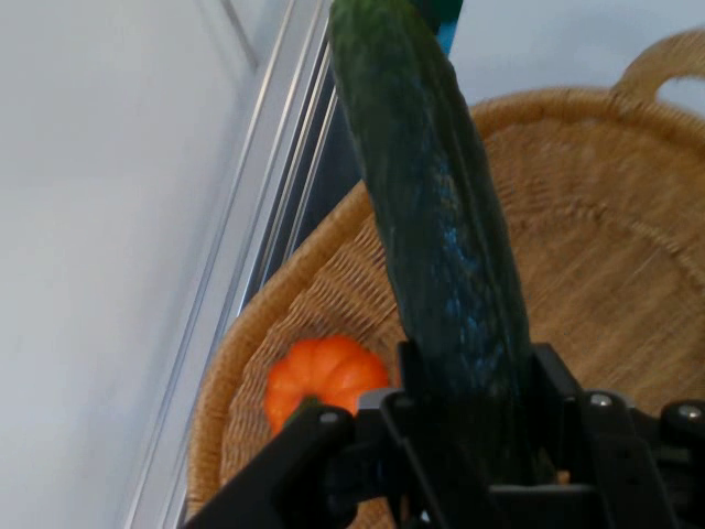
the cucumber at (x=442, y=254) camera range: 6.3 in
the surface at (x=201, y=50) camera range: 20.6 in
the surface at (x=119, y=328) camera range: 19.7 in
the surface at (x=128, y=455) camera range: 20.8 in
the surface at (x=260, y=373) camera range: 16.0 in
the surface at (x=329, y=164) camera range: 21.7 in
